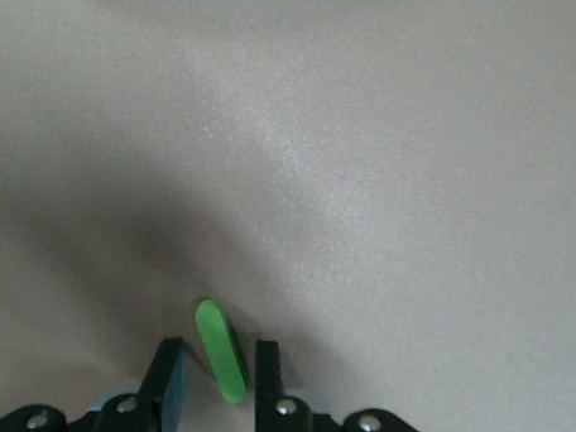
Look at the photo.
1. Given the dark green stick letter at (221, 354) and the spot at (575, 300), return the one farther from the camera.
spot at (575, 300)
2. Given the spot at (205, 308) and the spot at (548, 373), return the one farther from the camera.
spot at (548, 373)
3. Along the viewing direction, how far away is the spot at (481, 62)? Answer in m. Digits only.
0.169
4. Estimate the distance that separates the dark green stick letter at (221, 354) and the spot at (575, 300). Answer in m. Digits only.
0.126
